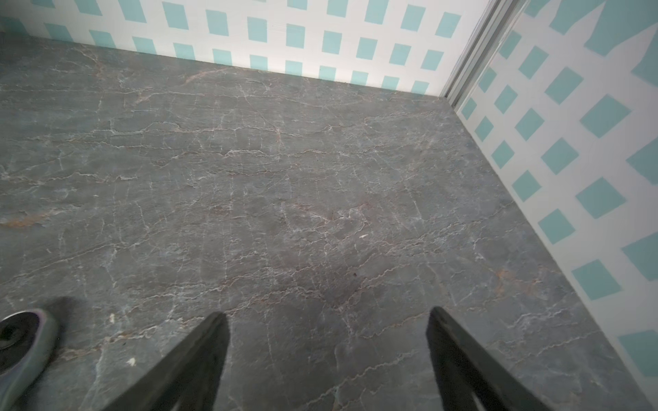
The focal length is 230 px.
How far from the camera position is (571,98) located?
0.28m

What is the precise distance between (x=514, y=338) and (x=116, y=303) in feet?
0.95

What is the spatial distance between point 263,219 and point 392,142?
8.07 inches

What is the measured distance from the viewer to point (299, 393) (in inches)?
5.45

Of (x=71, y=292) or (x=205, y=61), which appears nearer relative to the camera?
(x=71, y=292)

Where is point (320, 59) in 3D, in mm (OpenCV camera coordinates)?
(-5, -227, 402)

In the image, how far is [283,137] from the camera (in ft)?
0.93

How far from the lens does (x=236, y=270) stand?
0.580ft

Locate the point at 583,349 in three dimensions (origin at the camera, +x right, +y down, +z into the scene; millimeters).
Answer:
(209, 113, 185)

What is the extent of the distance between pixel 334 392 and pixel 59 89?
0.41 meters

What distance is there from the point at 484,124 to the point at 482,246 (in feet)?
0.83

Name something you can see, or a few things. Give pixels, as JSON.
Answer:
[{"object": "wrench", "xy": [21, 338]}]

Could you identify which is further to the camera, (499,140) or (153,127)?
(499,140)

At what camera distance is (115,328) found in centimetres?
14.3

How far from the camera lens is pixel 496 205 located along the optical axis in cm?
27.7

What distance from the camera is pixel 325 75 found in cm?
41.8

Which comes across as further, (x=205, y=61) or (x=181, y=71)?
(x=205, y=61)

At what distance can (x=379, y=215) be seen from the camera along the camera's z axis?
23.2cm
